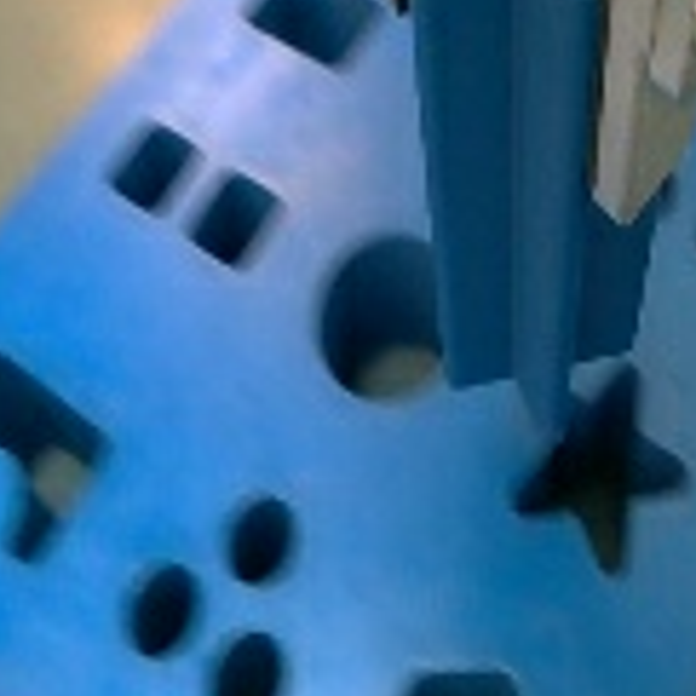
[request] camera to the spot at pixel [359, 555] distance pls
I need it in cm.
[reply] 22.8cm
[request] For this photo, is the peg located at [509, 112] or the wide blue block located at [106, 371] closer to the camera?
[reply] the peg
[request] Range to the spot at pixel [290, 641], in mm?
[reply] 222mm
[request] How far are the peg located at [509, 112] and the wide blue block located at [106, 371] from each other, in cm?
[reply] 16.0cm
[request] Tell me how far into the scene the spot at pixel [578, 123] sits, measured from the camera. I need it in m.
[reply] 0.117m
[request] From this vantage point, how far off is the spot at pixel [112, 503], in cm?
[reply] 24.4cm
